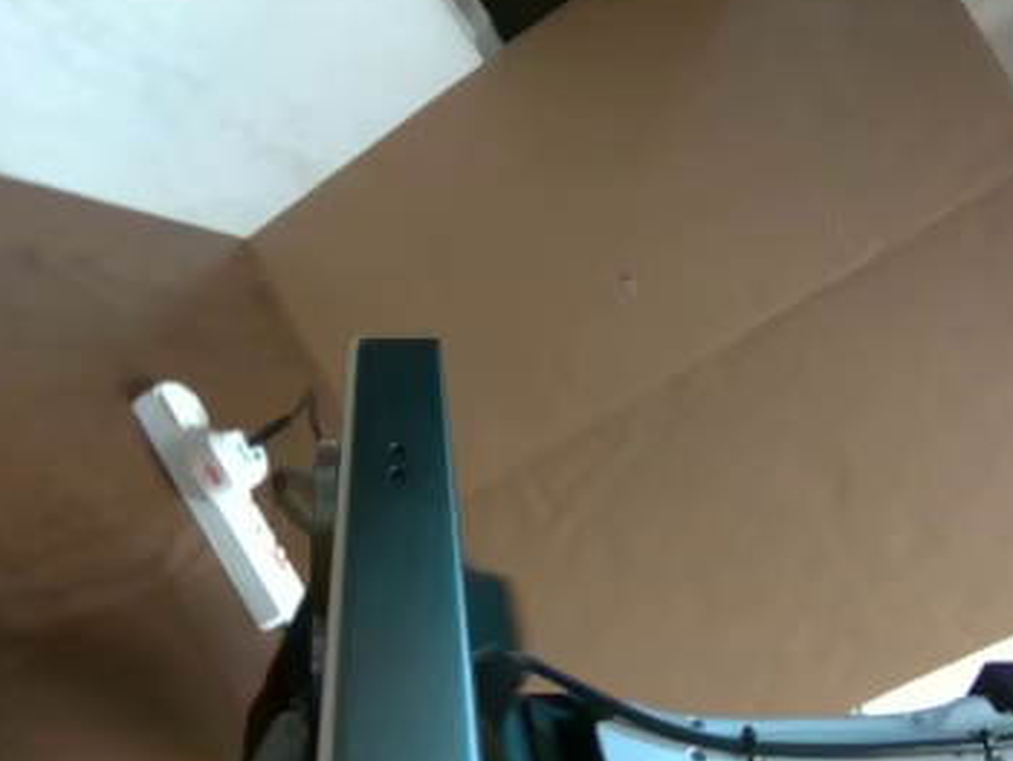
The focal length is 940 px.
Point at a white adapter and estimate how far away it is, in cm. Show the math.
Location: (215, 461)
Opposite edges: (197, 517), (262, 479)
Size in the image = √((262 - 197)² + (517 - 479)²) = 75 px
Real size ≈ 5.8 cm
Depth = focal length · real size / size in the image = 940 · 5.8 / 75 = 72.7 cm
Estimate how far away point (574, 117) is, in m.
1.055
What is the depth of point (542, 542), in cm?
109.5
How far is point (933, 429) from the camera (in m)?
0.973
